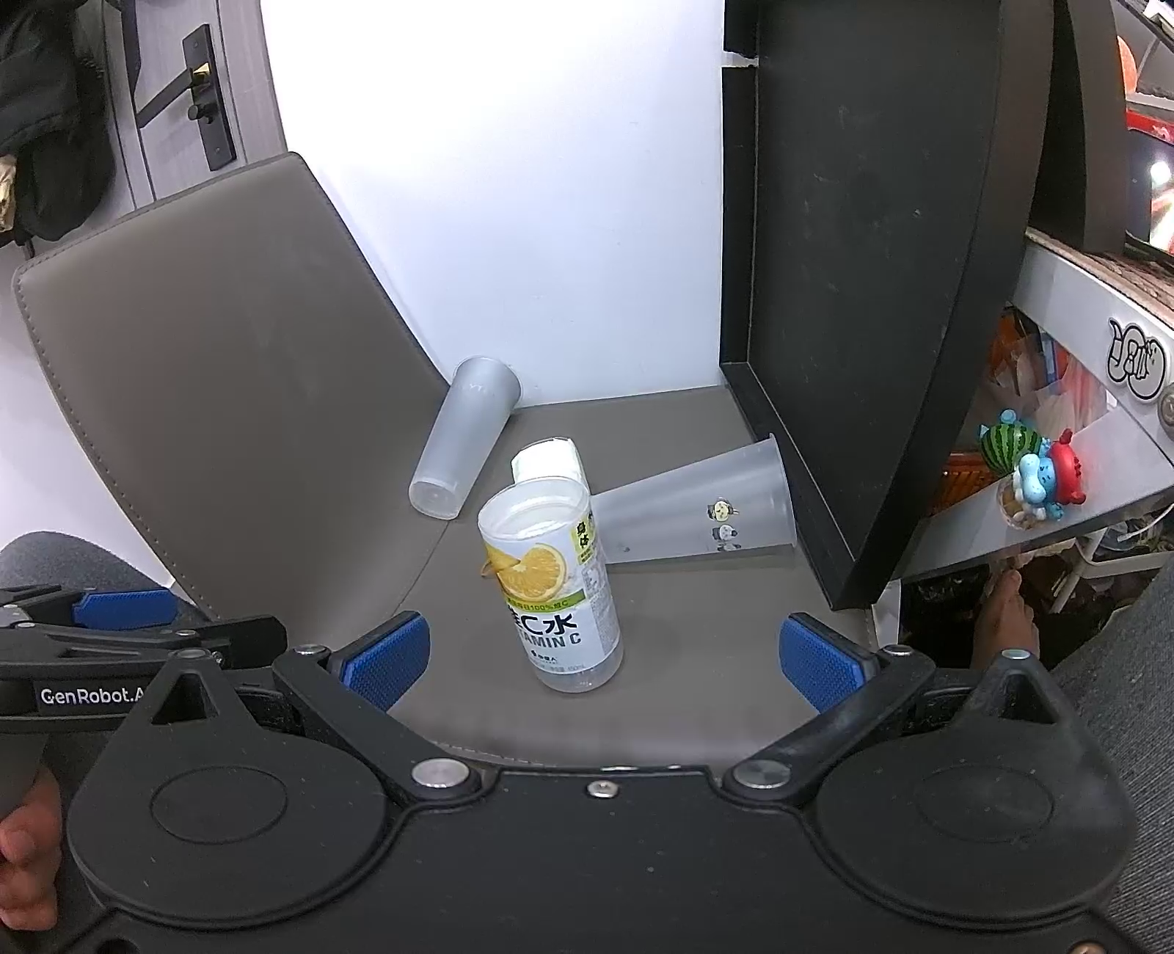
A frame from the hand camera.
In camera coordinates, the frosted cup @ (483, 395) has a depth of 58.2cm.
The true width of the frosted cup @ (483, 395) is 6.7cm.
